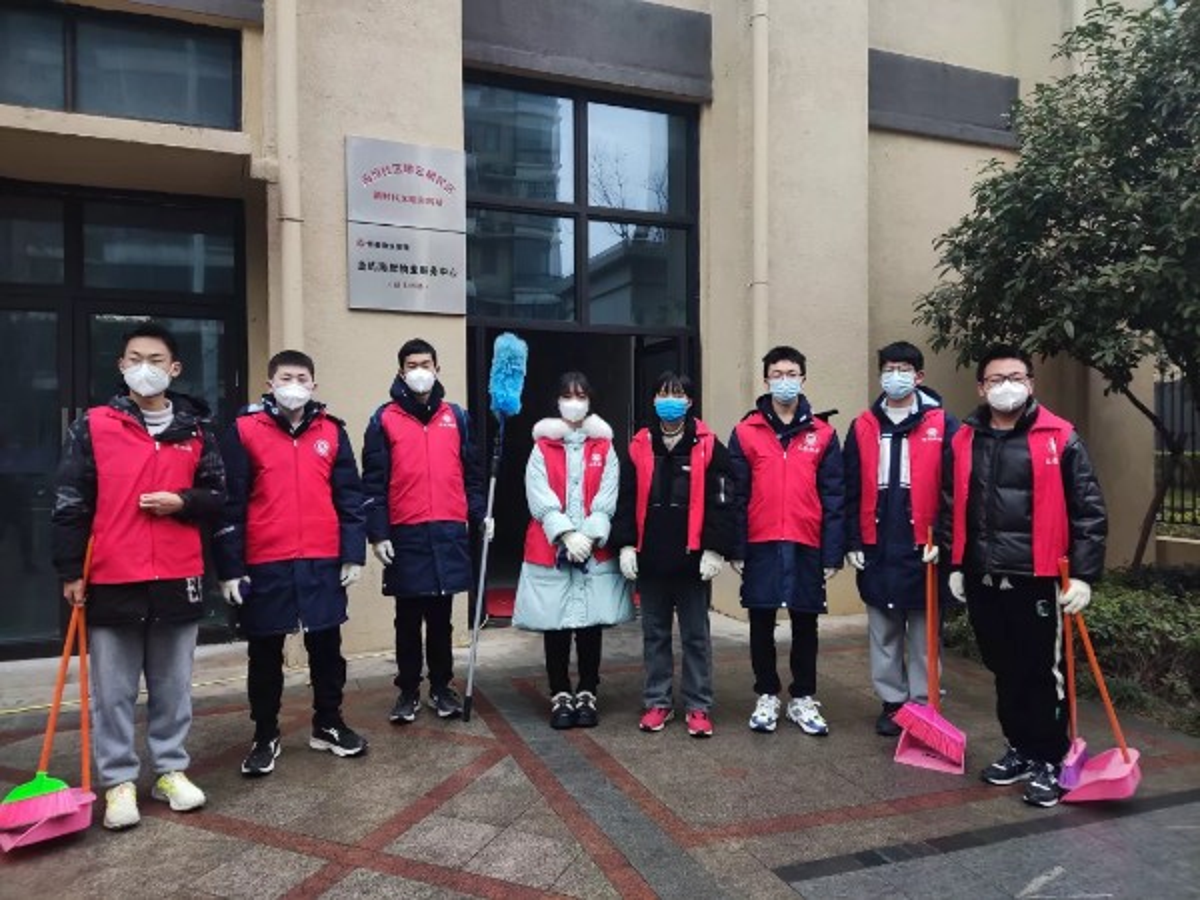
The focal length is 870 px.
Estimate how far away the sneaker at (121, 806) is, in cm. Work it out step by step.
Edges: (122, 782), (121, 830)
Real span across the view ≈ 16.9 cm
Apparent span = sqrt((122 - 121)^2 + (830 - 782)^2) = 48 px
Depth = focal length * real span / apparent span = 870 * 16.9 / 48 = 306.3 cm
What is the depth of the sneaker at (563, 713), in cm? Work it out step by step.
Edges: (563, 692), (563, 730)
Real span across the view ≈ 17.9 cm
Apparent span = 730 - 692 = 38 px
Depth = focal length * real span / apparent span = 870 * 17.9 / 38 = 409.8 cm
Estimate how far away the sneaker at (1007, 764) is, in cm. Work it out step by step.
Edges: (986, 784), (1021, 752)
Real span across the view ≈ 18.6 cm
Apparent span = sqrt((1021 - 986)^2 + (784 - 752)^2) = 47 px
Depth = focal length * real span / apparent span = 870 * 18.6 / 47 = 344.3 cm
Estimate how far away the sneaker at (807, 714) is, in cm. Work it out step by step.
Edges: (786, 716), (824, 716)
Real span across the view ≈ 17.4 cm
Apparent span = 824 - 786 = 38 px
Depth = focal length * real span / apparent span = 870 * 17.4 / 38 = 398.4 cm
